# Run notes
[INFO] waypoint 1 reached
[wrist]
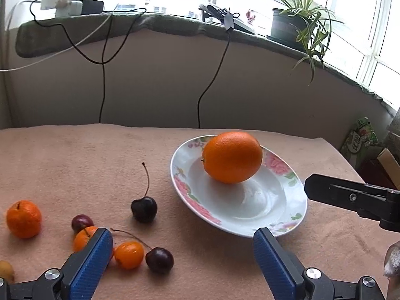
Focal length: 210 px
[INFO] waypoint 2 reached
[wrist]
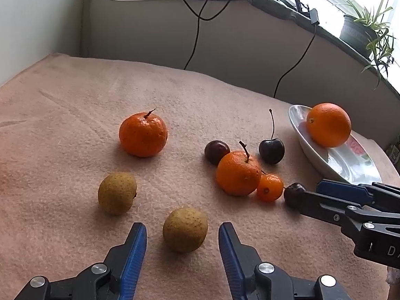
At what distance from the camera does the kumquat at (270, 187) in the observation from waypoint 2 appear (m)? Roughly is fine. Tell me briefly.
It's 0.17 metres away.

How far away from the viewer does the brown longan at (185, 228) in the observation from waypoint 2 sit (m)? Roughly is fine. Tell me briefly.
I'd say 0.12 metres.

